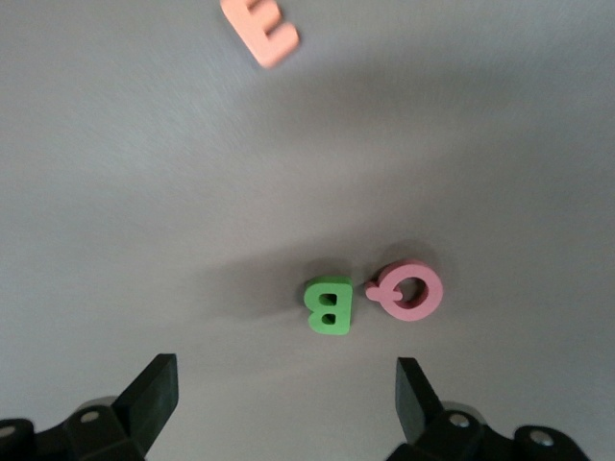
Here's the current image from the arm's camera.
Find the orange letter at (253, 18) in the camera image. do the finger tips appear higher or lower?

lower

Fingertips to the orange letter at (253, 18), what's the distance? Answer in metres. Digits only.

0.154

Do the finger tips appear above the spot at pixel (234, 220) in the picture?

no

